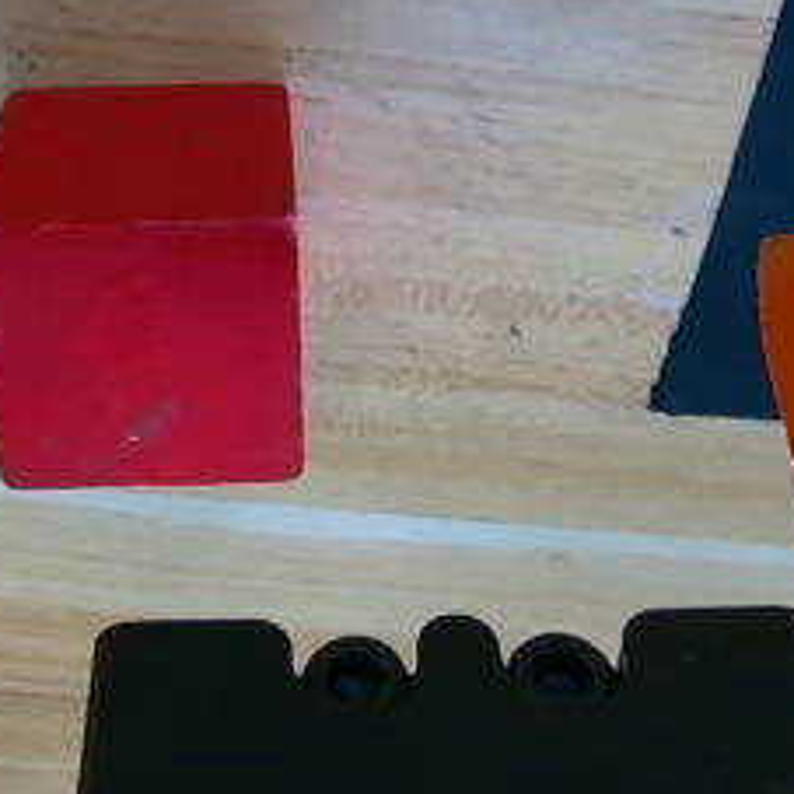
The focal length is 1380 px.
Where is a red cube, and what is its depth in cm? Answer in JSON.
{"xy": [131, 222], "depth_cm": 16.1}
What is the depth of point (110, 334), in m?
0.17
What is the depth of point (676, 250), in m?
0.21
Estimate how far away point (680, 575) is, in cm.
24.5
